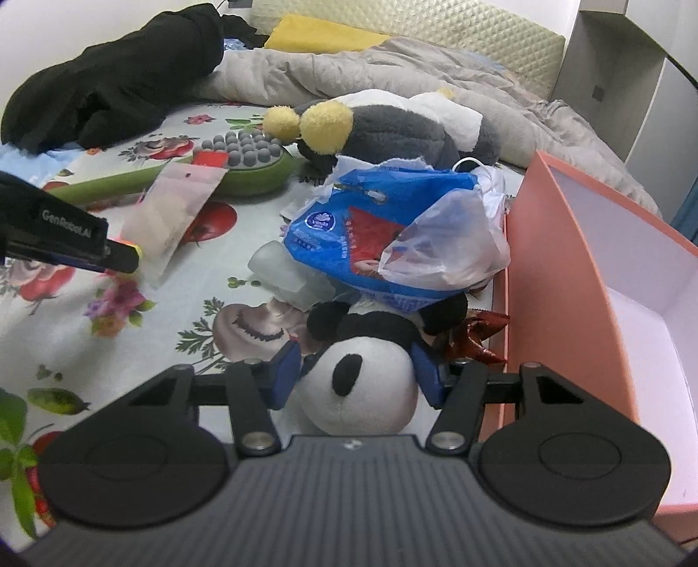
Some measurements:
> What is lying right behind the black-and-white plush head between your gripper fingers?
A crumpled blue and white plastic bag is lying right behind it.
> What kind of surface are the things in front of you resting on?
A white tablecloth printed with fruit, vegetables and flowers
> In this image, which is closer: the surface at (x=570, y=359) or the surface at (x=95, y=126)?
Closer: the surface at (x=570, y=359)
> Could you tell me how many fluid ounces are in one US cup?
8 fluid ounces
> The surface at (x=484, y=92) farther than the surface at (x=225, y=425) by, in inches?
Estimated 22.4 in.
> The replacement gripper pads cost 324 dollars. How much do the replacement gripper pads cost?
324 dollars
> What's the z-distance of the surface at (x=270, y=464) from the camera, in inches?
Around 1.9 in.
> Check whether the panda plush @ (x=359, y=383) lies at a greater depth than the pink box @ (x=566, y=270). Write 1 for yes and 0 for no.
0
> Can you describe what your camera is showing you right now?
My gripper is around a black-and-white plush toy on a patterned tablecloth, with plastic packaging, a green brush-like item with grey bumps and a pink-edged open bin nearby, and a bed behind.
